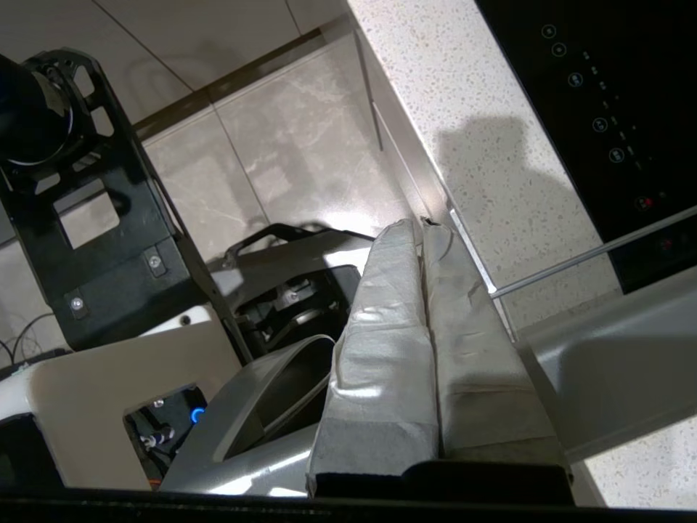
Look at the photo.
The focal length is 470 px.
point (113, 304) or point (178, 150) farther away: Point (178, 150)
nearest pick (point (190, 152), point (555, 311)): Point (555, 311)
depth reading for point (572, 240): 0.391 m
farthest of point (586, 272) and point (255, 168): Point (255, 168)
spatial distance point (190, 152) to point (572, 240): 1.174 m
